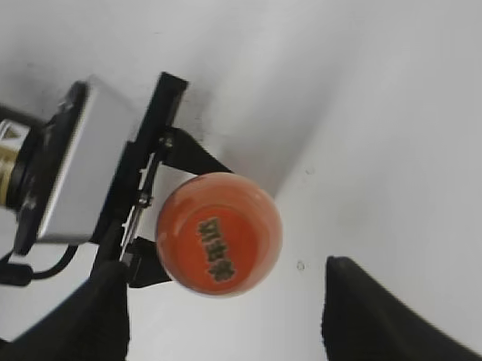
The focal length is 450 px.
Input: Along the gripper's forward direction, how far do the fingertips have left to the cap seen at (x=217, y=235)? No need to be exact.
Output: 0.03 meters
